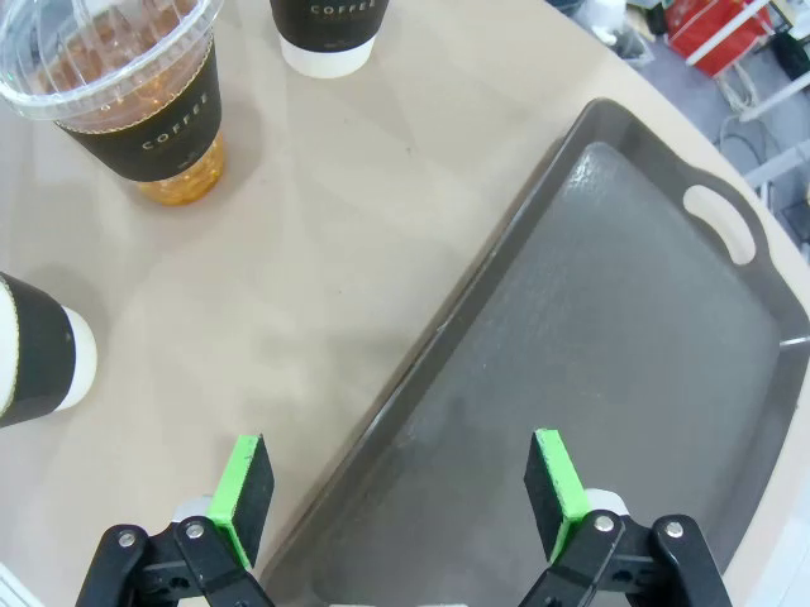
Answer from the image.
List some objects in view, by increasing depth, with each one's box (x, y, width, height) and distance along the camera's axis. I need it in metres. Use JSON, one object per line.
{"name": "white paper coffee cup", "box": [0, 273, 97, 154], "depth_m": 0.164}
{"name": "white paper coffee cup", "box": [271, 0, 118, 78], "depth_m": 0.222}
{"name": "gray serving tray", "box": [262, 100, 548, 507], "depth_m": 0.276}

